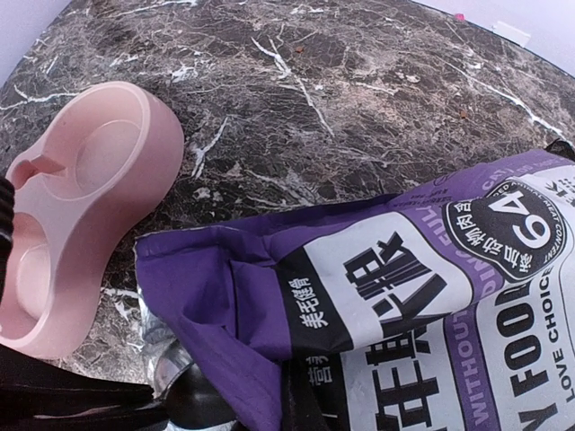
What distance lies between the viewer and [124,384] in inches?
4.28

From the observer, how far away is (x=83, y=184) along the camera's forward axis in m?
0.273

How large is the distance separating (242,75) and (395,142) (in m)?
0.176

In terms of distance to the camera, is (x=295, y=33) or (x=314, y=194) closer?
(x=314, y=194)

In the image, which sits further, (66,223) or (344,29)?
(344,29)

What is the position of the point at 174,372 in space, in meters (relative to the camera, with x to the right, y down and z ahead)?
(-0.049, 0.073, 0.126)

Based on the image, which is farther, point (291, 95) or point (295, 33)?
point (295, 33)

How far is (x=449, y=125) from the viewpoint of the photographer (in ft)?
0.915

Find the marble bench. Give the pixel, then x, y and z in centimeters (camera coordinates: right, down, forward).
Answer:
(296, 108), at (1.8, -10.7, 29.3)

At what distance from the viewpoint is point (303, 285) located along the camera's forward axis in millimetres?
115

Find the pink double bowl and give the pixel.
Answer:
(90,197)

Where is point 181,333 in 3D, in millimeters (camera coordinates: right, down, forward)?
(-29, 35, 83)

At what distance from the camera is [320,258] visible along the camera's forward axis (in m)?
0.124

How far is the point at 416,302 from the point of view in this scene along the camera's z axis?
0.099 meters

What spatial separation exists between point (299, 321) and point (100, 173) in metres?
0.270

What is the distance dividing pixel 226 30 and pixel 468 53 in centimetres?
31.5

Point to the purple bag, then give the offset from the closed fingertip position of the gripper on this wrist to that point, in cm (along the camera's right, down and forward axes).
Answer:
(405, 296), offset (4.5, -2.3, 0.8)

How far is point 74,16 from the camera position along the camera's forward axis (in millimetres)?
399

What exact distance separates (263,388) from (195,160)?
0.245 m

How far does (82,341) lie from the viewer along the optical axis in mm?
235
